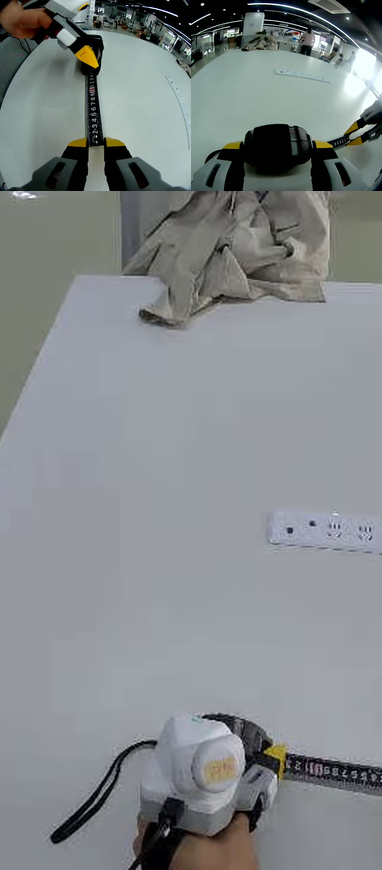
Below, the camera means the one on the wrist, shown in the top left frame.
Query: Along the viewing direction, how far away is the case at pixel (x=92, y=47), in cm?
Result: about 15.2 centimeters
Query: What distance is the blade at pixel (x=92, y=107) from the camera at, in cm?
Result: about 14.1 centimeters
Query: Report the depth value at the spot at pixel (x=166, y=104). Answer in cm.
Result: about 17.3 centimeters
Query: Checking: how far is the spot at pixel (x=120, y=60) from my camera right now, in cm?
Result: about 24.8 centimeters
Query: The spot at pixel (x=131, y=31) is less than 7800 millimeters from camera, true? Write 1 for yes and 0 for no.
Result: 1
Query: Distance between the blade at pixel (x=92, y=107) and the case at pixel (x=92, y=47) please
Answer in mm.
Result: about 118 millimeters
